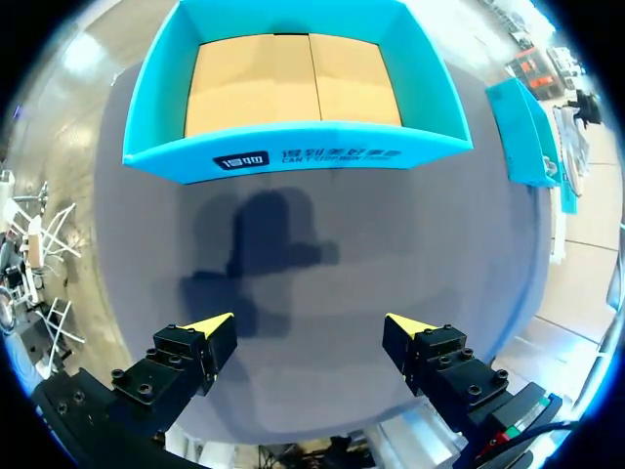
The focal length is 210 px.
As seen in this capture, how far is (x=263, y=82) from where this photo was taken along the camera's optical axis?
0.252m

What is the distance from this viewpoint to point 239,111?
0.255 metres

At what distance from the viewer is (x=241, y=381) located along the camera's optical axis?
306 mm

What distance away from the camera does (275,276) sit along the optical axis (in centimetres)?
29.3

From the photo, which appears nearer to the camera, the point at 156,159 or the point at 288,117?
the point at 156,159

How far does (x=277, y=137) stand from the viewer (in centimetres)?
15.3

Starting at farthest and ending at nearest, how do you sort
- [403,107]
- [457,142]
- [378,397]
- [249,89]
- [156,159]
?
1. [378,397]
2. [403,107]
3. [249,89]
4. [457,142]
5. [156,159]

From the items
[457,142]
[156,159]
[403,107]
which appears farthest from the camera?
[403,107]

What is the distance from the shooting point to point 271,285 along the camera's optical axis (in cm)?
29.4

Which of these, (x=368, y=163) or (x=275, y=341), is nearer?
(x=368, y=163)

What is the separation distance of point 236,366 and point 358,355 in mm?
223

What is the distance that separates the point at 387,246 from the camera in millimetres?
316

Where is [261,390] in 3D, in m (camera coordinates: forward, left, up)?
(0.313, 0.096, -0.292)

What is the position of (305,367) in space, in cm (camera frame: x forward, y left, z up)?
(32.0, 1.0, -23.0)

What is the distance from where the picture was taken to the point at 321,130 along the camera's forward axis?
0.147m

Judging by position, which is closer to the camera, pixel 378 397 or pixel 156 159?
pixel 156 159

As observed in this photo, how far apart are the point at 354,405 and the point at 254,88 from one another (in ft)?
2.145

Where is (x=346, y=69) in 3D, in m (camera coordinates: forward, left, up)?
(0.268, -0.062, 0.296)

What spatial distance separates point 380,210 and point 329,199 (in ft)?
0.273

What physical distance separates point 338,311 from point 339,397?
221 millimetres

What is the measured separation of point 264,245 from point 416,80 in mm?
349

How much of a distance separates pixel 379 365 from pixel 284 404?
0.693 ft

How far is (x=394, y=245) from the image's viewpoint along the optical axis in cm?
31.8
